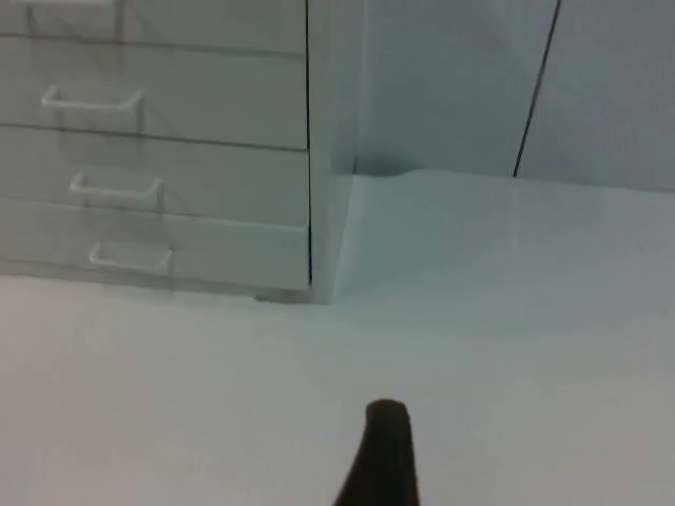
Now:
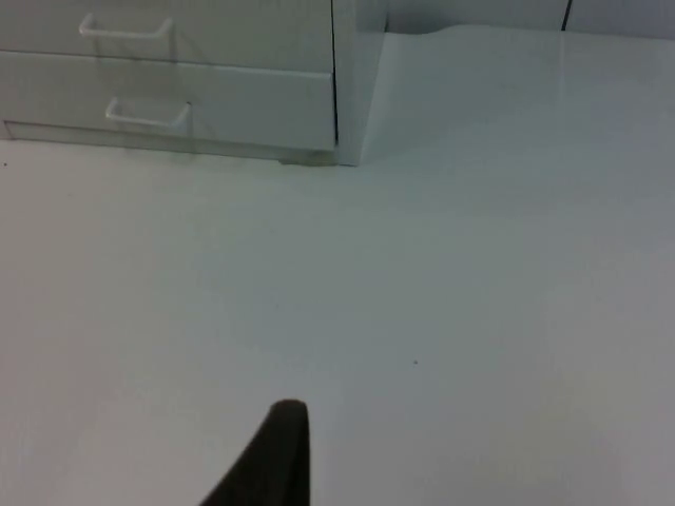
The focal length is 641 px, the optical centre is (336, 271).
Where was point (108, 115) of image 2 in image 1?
[91, 258]
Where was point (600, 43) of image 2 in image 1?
[548, 189]
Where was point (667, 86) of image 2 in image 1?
[610, 232]
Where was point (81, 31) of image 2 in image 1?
[72, 188]
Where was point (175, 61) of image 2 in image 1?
[161, 212]
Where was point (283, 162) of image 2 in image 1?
[258, 299]
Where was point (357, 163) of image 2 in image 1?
[329, 302]
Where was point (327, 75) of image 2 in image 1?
[303, 228]
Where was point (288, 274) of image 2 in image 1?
[263, 417]
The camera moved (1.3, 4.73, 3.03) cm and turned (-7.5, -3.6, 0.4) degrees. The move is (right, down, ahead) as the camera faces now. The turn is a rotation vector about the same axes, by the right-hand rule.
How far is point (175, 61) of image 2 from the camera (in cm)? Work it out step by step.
Same point in image 1: (161, 212)
Lens distortion: small
Corrected for the turn = (161, 212) rotated by (7.5, 3.6, -0.4) degrees = (200, 128)
Disparity in y = 128 - 61 = 67 px
Pixels from centre = 128 - 271 = -143 px
Depth = (focal length * move down - pixels from centre * move ahead) / disparity = (641 * 4.73 - (-143) * 3.03) / 67 = (3031.93 - (-433.29)) / 67 = 3465.22 / 67 = 51.7 cm
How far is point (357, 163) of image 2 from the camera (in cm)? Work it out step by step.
Same point in image 1: (329, 302)
Lens distortion: small
Corrected for the turn = (329, 302) rotated by (7.5, 3.6, -0.4) degrees = (369, 218)
Disparity in y = 218 - 163 = 55 px
Pixels from centre = 218 - 271 = -53 px
Depth = (focal length * move down - pixels from centre * move ahead) / disparity = (641 * 4.73 - (-53) * 3.03) / 55 = (3031.93 - (-160.59)) / 55 = 3192.52 / 55 = 58.0 cm
